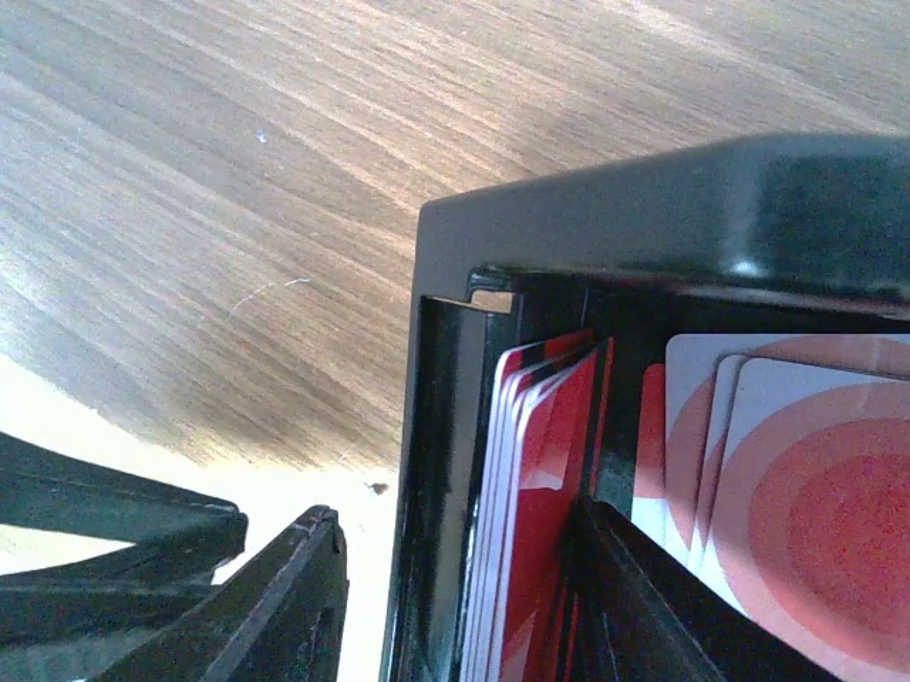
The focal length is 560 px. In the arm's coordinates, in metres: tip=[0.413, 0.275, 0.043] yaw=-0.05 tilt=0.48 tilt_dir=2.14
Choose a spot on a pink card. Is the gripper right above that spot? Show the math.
Pink card: at (806, 553)
Where the gripper would land: (460, 534)
Error right in the picture ≈ 0.056 m
Error up in the picture ≈ -0.002 m
Picture right, in the arm's axes = (cos(yaw), sin(yaw)) = (cos(-0.05), sin(-0.05)) = (0.999, -0.050)
Picture up, in the arm's axes = (-sin(yaw), cos(yaw)) = (0.050, 0.999)
Move = error right × picture right + error up × picture up = 0.056 × (0.999, -0.050) + (-0.002) × (0.050, 0.999) = (0.056, -0.005) m
Target = tip + move = (0.413, 0.275) + (0.056, -0.005) = (0.469, 0.270) m
Distance to move = √(0.056² + (-0.005)²) = 0.056 m
Lined up (within 0.02 m)? 0.056 ≥ 0.02, so no
